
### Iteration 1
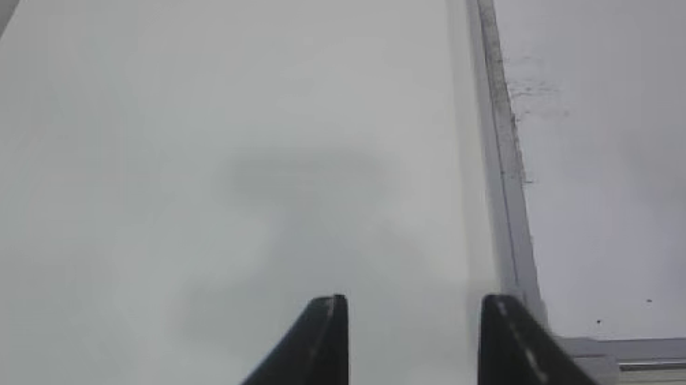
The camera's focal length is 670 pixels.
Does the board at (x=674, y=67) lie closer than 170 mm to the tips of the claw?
no


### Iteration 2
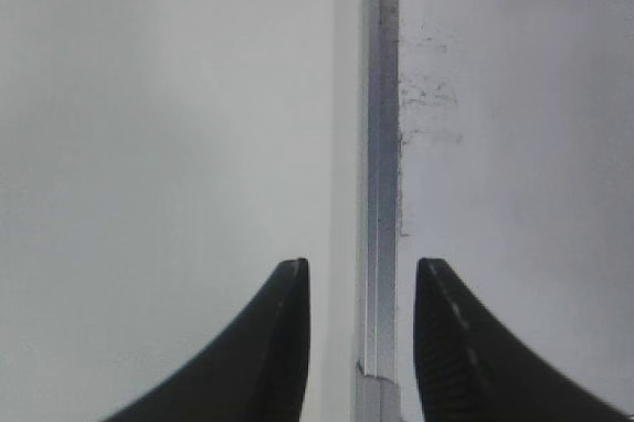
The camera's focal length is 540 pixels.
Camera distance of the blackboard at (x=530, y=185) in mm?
293 mm

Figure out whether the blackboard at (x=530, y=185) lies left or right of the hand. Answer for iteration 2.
right

